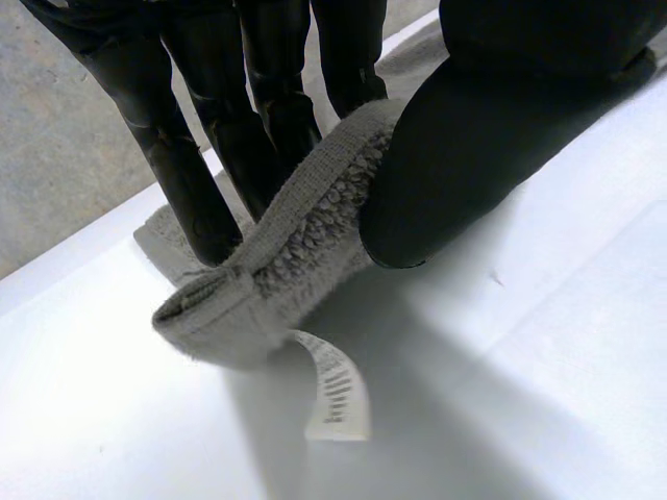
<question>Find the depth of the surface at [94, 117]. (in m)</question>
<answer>It's roughly 0.523 meters from the lens.</answer>
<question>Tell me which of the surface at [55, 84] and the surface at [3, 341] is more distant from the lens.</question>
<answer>The surface at [55, 84].</answer>
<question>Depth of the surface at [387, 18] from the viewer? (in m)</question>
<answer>About 0.653 meters.</answer>
